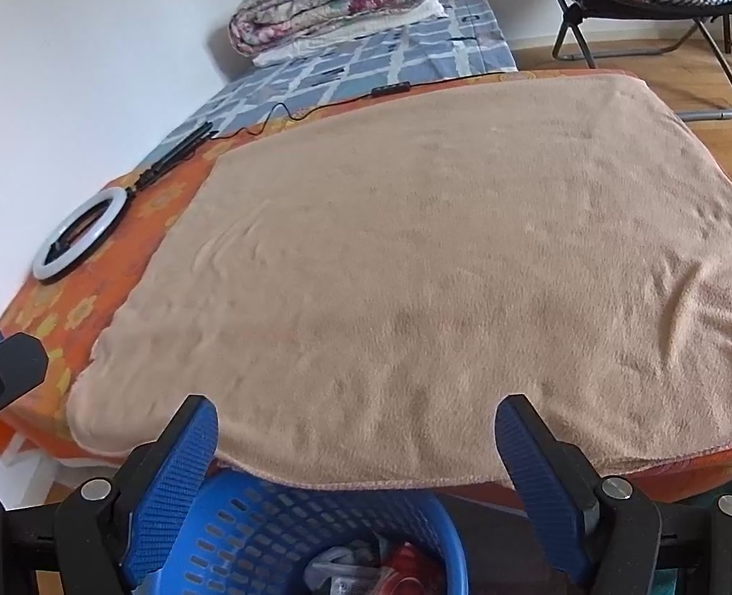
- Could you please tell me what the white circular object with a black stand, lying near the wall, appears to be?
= It appears to be a ring light.
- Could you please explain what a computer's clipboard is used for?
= A clipboard temporarily holds copied or cut data so that it can be pasted elsewhere.
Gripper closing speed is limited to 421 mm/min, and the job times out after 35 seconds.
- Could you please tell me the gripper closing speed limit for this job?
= The gripper closing speed is limited to 421 mm/min.
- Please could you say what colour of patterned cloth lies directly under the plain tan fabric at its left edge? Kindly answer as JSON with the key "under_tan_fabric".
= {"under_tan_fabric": "orange patterned cloth"}
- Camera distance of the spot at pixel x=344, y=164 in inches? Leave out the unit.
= 20.4
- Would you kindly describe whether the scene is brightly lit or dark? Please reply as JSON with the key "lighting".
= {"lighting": "brightly lit"}
